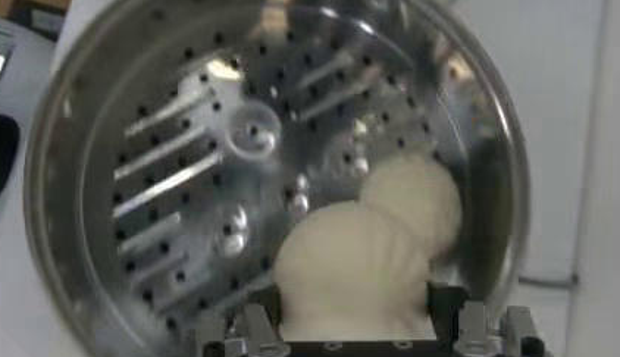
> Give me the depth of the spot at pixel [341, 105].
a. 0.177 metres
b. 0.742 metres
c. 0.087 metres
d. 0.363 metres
d. 0.363 metres
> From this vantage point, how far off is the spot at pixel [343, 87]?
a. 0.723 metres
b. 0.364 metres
b. 0.364 metres
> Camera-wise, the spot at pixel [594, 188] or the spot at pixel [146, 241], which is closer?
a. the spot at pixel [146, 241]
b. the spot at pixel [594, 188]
a. the spot at pixel [146, 241]
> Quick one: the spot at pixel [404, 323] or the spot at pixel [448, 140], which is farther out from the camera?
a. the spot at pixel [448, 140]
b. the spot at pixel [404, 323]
a. the spot at pixel [448, 140]
